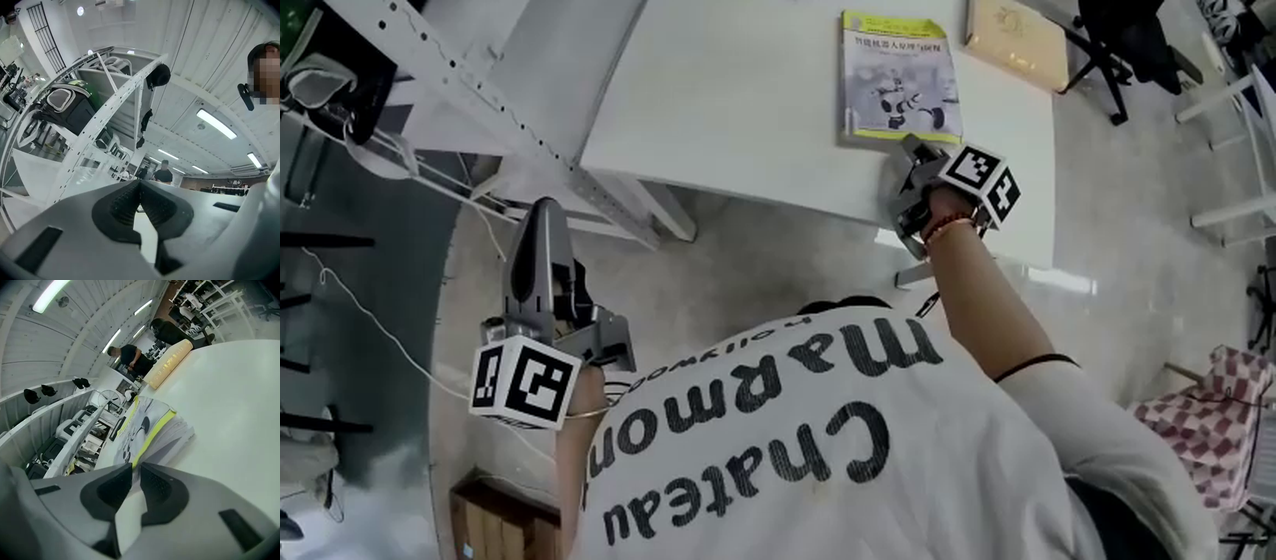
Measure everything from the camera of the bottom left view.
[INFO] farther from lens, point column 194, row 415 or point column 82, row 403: Point column 82, row 403.
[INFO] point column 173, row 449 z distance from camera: 11 centimeters.
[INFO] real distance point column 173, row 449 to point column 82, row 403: 182 centimeters.
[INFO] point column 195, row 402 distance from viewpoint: 12 centimeters.
